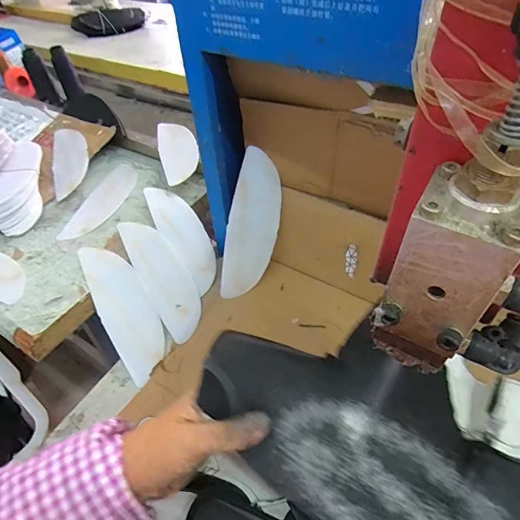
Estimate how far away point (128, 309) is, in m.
0.541
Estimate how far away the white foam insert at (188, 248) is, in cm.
63.8
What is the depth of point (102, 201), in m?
0.683
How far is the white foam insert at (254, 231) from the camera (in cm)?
56.8
